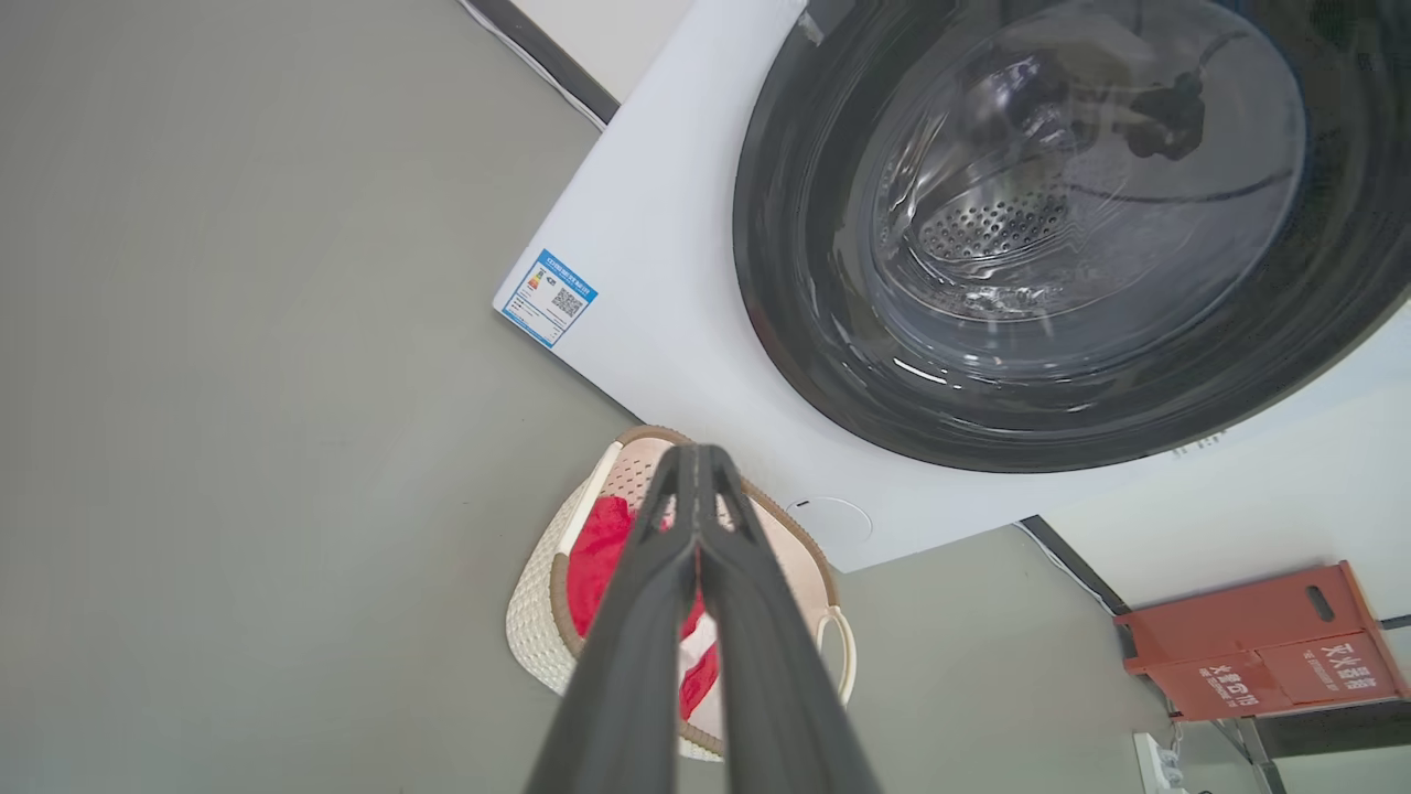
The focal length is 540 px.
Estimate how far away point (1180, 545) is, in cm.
137.0
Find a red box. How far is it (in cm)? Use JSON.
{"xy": [1256, 645], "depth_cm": 132.0}
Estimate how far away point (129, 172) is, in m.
0.46
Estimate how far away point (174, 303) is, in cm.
44.2
